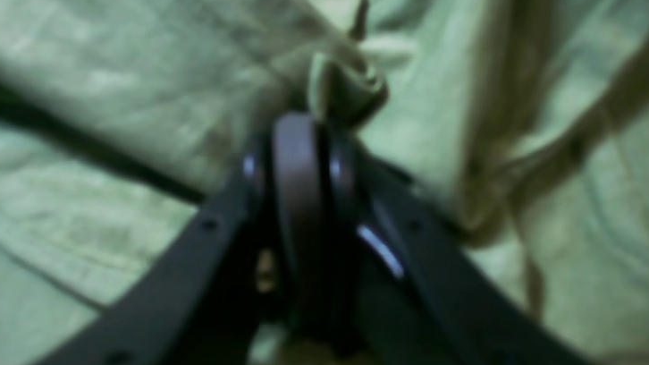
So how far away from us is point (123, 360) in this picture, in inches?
It's roughly 2.2 inches from the lens.
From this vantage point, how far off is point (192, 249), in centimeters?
Looks like 7.7 centimeters.
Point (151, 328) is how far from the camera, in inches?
Close to 2.4 inches.
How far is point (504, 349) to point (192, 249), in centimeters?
It comes to 4.7 centimeters.
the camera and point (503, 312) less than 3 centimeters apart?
no
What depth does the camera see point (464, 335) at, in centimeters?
6.1 centimeters.
